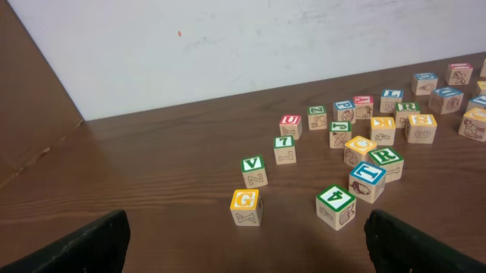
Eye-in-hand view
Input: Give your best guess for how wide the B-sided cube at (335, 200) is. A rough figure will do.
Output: Roughly 4 cm.
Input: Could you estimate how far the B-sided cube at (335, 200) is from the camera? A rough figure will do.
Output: Roughly 26 cm.
